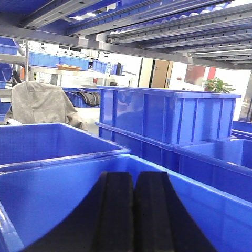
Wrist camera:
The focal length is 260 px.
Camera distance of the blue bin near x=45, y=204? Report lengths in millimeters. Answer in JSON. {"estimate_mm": 502}
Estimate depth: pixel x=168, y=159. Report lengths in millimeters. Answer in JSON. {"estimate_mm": 752}
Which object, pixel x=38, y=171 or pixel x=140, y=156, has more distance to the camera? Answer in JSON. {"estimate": "pixel x=140, y=156"}
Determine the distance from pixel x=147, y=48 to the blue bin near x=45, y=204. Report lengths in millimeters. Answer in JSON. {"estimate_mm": 769}
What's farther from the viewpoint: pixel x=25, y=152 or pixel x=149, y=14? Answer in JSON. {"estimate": "pixel x=25, y=152"}
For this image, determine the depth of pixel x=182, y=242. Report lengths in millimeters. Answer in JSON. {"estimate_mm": 75}
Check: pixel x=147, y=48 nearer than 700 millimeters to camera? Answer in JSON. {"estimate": false}
